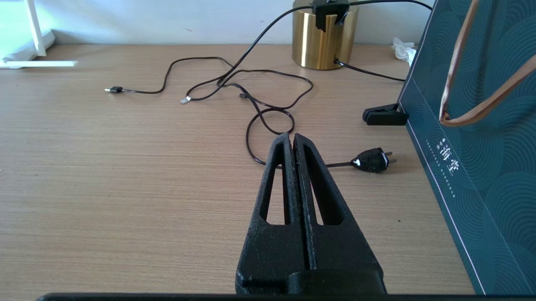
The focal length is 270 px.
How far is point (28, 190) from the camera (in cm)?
34.4
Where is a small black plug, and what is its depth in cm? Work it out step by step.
Position in the image: (371, 161)
Edges: (354, 167), (387, 156)
Apparent size = sqrt((387 - 354)**2 + (167 - 156)**2) = 35 px
Physical size ~ 4.5 cm
Depth = focal length * physical size / apparent size = 270 * 4.5 / 35 = 34.7 cm
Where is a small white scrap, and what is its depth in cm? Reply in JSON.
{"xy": [404, 51], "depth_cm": 52.9}
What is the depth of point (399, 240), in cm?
29.0
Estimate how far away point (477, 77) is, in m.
0.252
